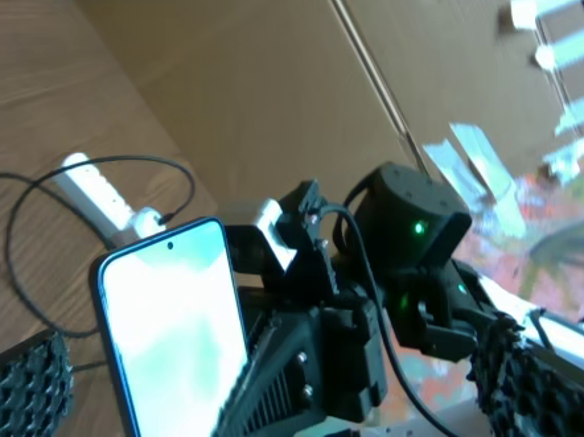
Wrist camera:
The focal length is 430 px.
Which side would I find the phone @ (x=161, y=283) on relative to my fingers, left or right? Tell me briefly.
Measured against the claw, the phone lies left.
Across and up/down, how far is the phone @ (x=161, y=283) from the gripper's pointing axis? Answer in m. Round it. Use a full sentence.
It's 0.04m to the left and 0.04m down in the gripper's frame.
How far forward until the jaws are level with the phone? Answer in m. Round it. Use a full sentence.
The gripper's remaining advance to be level with the phone is 0.07m.
